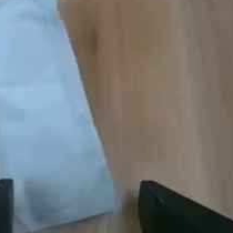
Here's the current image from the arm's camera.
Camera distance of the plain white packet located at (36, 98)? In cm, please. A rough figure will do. Around 12 cm.
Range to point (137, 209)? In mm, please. Around 111 mm.
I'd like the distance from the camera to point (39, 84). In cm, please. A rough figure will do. Somewhere near 12 cm.
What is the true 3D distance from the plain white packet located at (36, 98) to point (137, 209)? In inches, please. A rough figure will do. Around 2 in, point to point.
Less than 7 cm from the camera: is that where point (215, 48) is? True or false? False.
